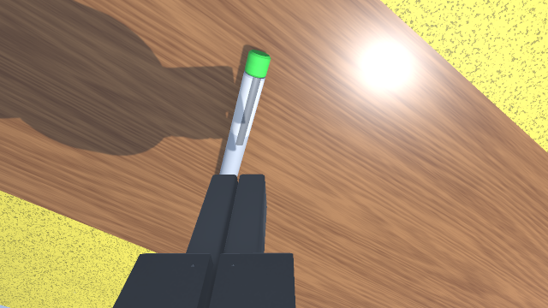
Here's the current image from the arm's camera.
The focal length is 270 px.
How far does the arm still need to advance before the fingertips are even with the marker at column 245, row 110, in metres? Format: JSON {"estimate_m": 0.043}
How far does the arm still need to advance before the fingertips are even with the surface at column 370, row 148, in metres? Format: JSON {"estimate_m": 0.055}
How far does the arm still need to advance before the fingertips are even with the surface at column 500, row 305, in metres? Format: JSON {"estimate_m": 0.049}
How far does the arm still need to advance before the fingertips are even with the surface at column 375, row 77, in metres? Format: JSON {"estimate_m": 0.057}
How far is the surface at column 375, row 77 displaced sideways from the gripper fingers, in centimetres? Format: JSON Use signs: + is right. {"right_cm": 7.2}
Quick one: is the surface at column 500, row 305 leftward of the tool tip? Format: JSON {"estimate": false}
